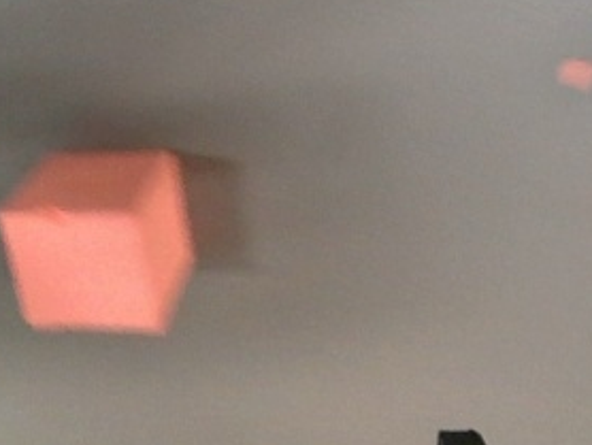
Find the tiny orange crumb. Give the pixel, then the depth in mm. column 580, row 75, 338 millimeters
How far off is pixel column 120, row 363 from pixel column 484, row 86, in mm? 248 millimeters.
